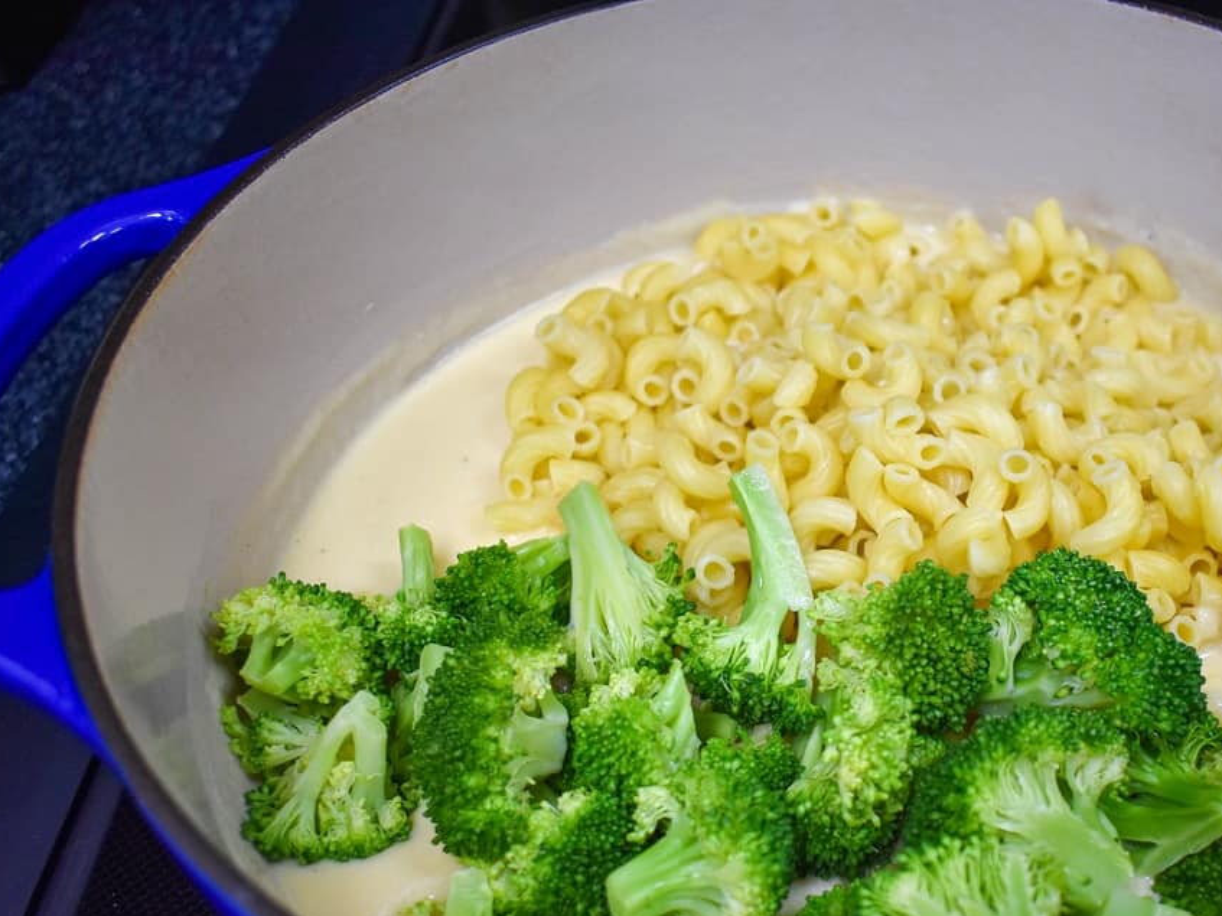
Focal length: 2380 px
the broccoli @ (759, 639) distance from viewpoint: 37.6cm.
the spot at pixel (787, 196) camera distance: 47.9cm.
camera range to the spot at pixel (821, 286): 44.6cm.
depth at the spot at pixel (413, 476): 43.4cm.
